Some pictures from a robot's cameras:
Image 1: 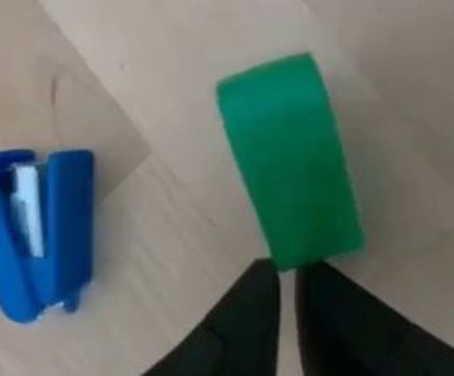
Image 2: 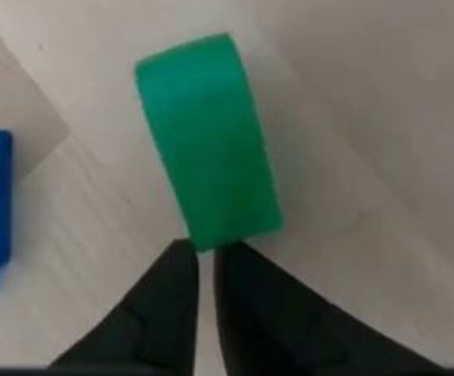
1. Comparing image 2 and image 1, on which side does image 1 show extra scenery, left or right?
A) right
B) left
B
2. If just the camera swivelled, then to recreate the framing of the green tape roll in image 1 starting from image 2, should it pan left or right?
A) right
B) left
B
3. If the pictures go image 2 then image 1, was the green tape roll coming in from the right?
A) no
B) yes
A
